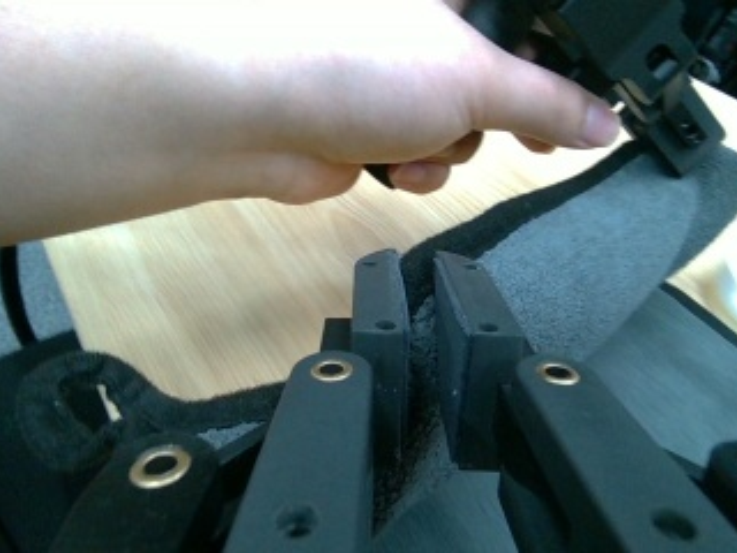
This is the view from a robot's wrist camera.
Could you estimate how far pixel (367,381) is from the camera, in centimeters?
Somewhere near 6.9 cm.
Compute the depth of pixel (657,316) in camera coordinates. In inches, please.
The camera is 10.4 in from pixel (657,316).
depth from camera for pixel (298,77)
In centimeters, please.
About 13.3 cm from the camera.
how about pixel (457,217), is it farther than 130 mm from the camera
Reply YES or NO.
YES
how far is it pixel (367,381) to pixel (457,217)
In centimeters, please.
My estimate is 24.3 cm.
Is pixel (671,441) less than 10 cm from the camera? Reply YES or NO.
NO
